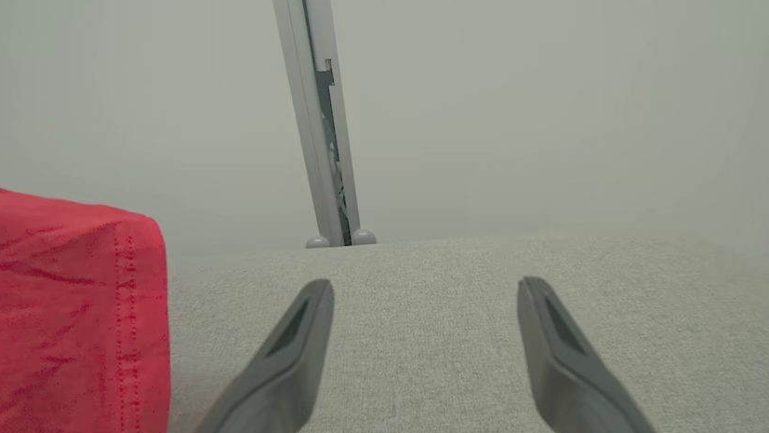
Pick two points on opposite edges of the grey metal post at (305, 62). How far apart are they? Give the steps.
True size ≈ 7.3 cm
Endpoints: (286, 65), (338, 57)
Apparent size = sqrt((338 - 286)^2 + (65 - 57)^2) = 53 px
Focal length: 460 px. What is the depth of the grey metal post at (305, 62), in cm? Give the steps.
Depth = focal length * true size / apparent size = 460 * 7.3 / 53 = 63.4 cm
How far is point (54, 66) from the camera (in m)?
0.615
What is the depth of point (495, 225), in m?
0.768
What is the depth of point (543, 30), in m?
0.627
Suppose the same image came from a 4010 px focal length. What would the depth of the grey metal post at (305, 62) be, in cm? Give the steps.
Depth = focal length * true size / apparent size = 4010 * 7.3 / 53 = 552.3 cm
